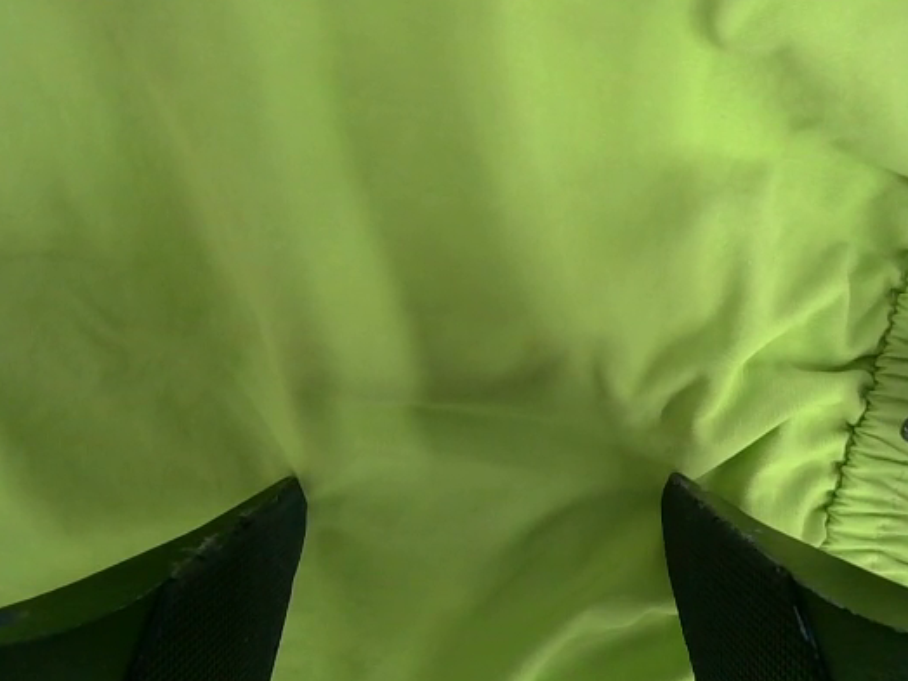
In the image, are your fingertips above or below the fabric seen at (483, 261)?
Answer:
below
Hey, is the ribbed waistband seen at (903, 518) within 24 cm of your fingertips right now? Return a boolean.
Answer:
true
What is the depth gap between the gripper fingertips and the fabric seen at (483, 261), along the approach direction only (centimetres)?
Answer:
2.7
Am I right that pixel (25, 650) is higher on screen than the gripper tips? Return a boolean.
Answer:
false
